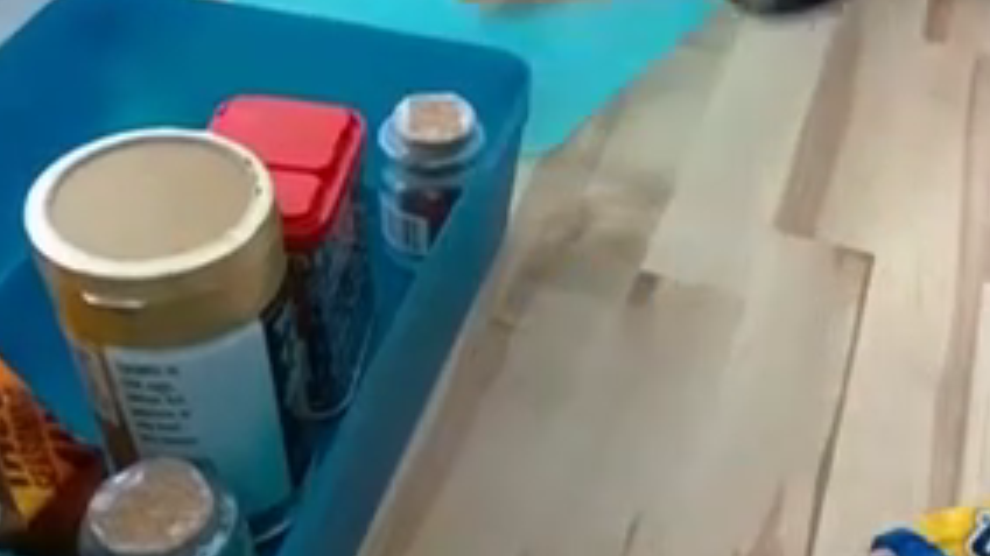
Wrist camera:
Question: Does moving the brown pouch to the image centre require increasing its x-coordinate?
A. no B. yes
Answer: B

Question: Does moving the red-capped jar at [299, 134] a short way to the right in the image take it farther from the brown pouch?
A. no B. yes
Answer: B

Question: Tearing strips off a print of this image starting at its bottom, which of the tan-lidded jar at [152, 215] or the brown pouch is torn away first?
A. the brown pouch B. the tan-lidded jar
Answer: A

